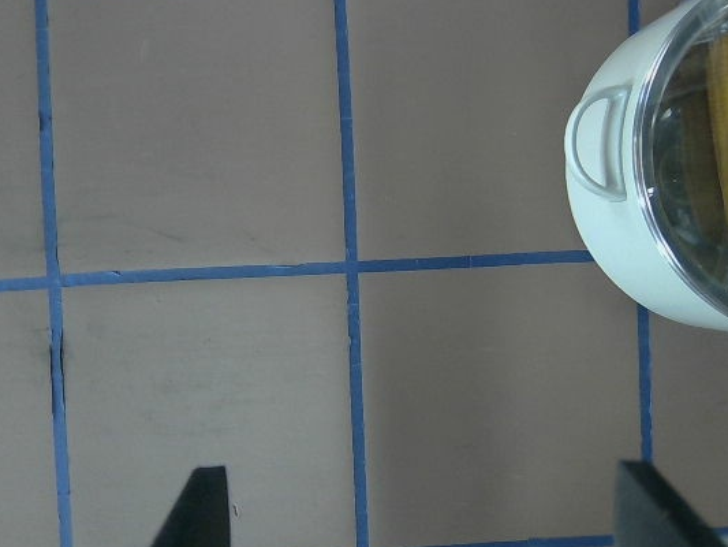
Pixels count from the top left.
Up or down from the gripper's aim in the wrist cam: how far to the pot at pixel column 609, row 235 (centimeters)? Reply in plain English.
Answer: 3.8 cm up.
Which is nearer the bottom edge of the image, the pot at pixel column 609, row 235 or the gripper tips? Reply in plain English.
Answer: The gripper tips are nearer the bottom of the image than the pot at pixel column 609, row 235.
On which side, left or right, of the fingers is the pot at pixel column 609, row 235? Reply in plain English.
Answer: I'm going with right.
